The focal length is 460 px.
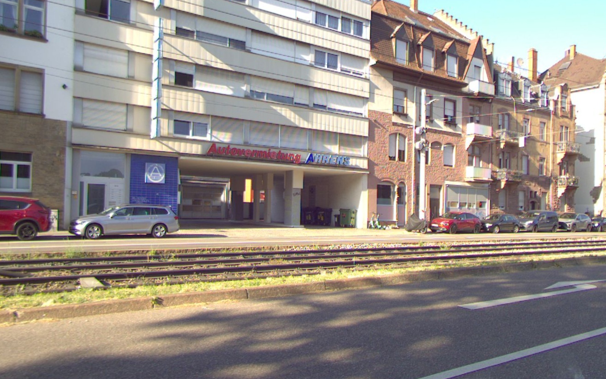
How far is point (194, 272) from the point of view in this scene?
396 inches

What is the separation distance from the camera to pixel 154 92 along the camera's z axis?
936 inches

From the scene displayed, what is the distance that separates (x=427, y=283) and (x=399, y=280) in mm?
520

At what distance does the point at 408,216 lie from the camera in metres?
31.3

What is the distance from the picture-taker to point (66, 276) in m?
8.76

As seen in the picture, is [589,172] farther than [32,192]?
Yes

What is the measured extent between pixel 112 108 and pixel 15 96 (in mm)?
4369

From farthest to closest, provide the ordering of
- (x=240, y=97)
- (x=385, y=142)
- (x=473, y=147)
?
(x=473, y=147) → (x=385, y=142) → (x=240, y=97)

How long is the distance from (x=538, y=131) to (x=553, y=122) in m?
1.55

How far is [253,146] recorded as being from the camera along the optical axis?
2836cm

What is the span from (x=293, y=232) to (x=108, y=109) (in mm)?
11743

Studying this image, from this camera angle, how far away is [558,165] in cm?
4851

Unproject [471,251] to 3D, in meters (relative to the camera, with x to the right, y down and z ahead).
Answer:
(5.80, 2.07, 15.74)

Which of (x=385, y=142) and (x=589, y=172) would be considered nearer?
(x=385, y=142)

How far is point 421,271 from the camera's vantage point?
875 centimetres

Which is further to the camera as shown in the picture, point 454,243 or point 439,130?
point 439,130

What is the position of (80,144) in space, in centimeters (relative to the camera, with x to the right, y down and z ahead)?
(-1121, -218, 2283)

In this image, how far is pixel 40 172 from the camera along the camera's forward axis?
22037mm

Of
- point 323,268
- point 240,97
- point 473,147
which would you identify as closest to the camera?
point 323,268

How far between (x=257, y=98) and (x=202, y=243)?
1469cm

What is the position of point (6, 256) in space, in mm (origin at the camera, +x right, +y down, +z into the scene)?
(-7530, 1627, 11401)

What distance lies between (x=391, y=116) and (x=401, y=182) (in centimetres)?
498

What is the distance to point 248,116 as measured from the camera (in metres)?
28.3
